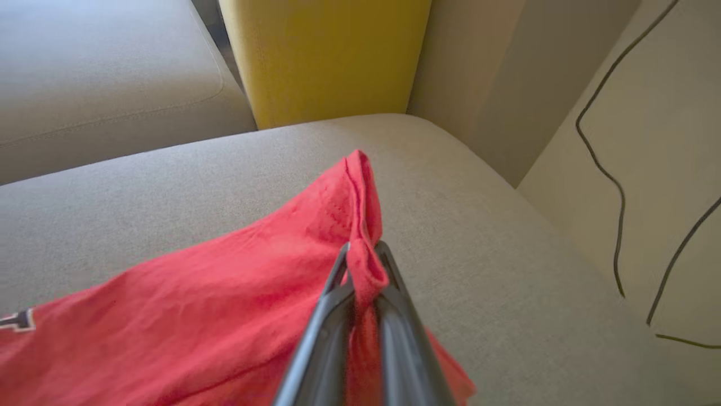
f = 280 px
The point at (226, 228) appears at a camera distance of 23.7 cm.
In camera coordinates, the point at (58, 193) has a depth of 25.9 cm.
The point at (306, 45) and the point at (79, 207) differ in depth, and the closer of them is the point at (79, 207).
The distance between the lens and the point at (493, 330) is 20.5 cm.
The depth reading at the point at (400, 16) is 42.1 cm.
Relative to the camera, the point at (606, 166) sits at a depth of 51.5 cm.
